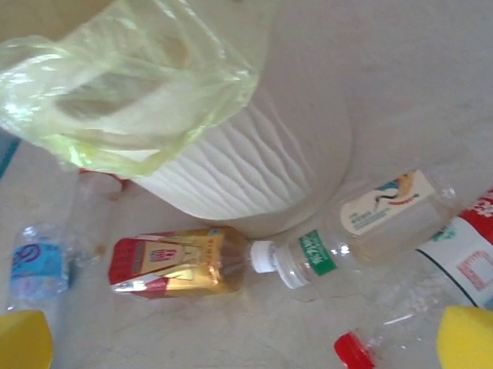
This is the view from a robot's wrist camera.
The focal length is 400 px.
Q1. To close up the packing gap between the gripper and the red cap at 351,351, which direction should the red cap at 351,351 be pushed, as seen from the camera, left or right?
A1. left

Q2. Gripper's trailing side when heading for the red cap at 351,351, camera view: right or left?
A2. left

